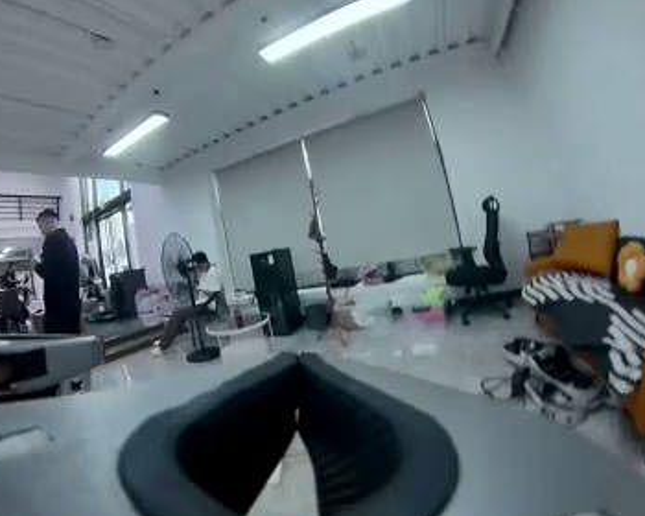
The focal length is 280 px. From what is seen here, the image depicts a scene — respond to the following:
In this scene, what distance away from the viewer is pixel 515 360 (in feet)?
5.037

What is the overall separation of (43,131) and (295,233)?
143.74 inches

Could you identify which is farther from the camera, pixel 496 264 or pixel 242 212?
pixel 242 212

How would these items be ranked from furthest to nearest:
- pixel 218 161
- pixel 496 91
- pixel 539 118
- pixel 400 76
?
pixel 218 161 → pixel 400 76 → pixel 496 91 → pixel 539 118

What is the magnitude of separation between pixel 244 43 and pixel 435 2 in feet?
6.070

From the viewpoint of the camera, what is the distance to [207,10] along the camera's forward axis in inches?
61.01

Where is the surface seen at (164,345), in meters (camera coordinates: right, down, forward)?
(-1.995, 1.176, 3.263)

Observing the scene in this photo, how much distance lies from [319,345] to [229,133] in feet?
10.904

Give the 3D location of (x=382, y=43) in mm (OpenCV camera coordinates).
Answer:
(691, -2274, 2471)

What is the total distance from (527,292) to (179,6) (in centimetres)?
343.9

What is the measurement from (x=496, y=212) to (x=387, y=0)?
81.76 inches

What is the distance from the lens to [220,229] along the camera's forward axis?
175.67 inches

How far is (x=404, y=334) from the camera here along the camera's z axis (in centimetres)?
270.7

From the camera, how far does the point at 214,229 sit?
435.8 cm

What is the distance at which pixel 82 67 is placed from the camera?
1.609m

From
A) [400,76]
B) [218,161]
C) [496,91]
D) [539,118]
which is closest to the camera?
[539,118]

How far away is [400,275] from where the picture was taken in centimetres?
357.4

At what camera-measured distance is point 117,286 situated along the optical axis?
14.566 ft

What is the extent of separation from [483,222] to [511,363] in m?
1.786

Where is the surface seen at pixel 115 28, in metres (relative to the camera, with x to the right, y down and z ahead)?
(-1.586, -1.732, 1.382)

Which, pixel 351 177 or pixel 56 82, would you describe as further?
pixel 351 177

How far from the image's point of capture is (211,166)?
4.220m

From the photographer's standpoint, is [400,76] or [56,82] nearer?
[56,82]
